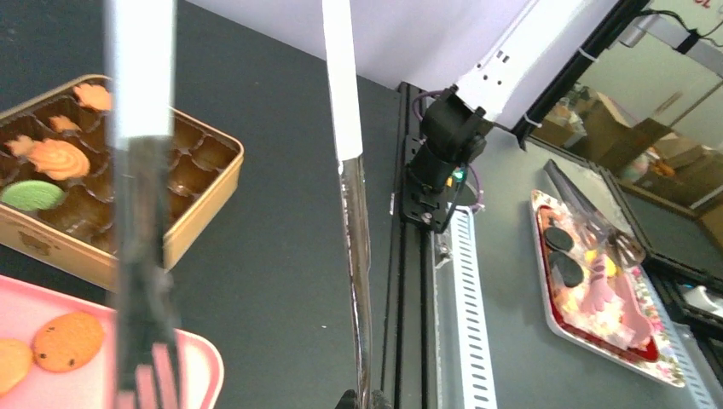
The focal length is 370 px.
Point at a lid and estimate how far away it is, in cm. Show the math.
Pixel: (563, 263)
Endpoints: (552, 252), (579, 283)
Size in the image = √((579 − 552)² + (283 − 252)²) = 41 px
True size ≈ 5.5 cm
Depth = focal length × true size / size in the image = 370 × 5.5 / 41 = 49.6 cm
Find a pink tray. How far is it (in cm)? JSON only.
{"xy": [76, 389], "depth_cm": 25.7}
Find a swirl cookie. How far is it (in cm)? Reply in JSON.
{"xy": [59, 159], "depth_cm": 30.7}
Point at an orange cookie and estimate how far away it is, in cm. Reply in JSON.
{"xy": [68, 338], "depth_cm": 26.8}
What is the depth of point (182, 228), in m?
0.323
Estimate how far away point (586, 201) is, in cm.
66.5
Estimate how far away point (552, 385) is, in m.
0.420
